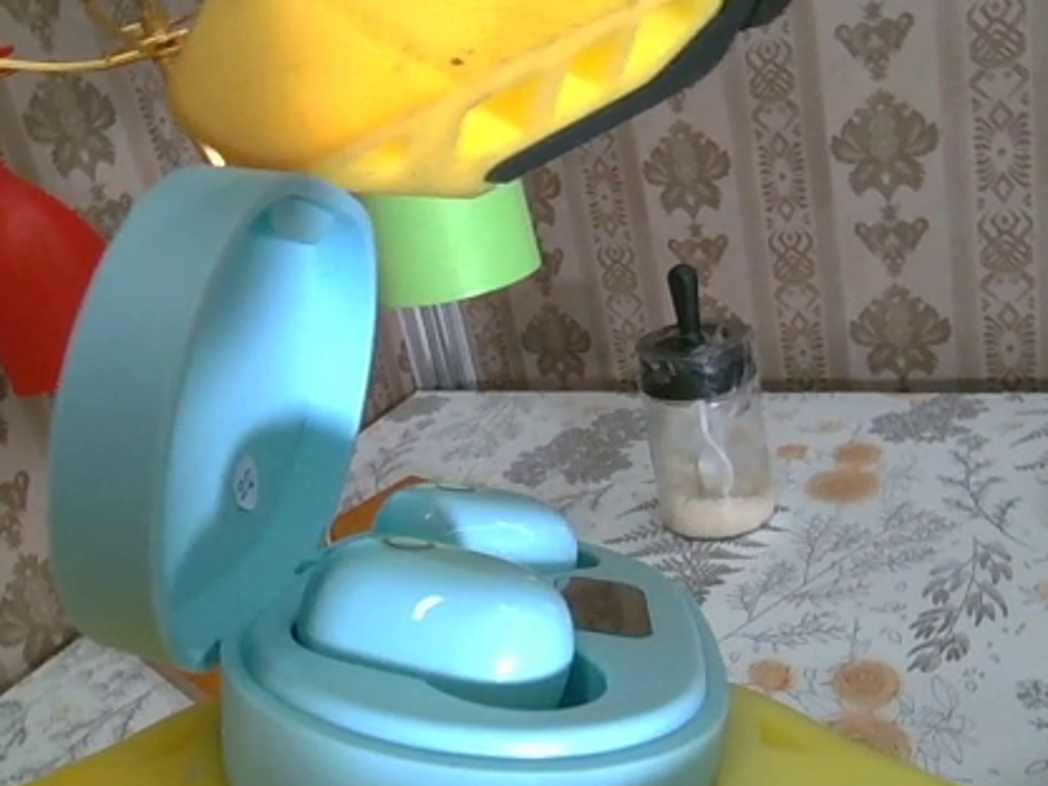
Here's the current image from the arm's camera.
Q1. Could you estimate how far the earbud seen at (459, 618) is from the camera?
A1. 0.068 meters.

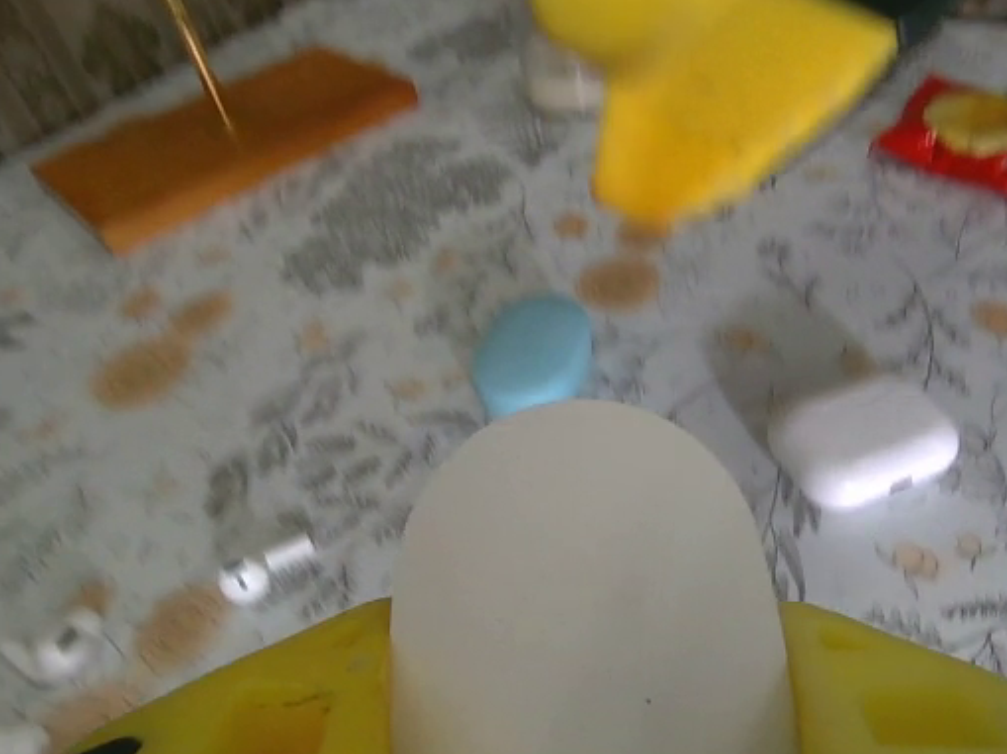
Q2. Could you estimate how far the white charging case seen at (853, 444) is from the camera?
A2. 0.253 meters.

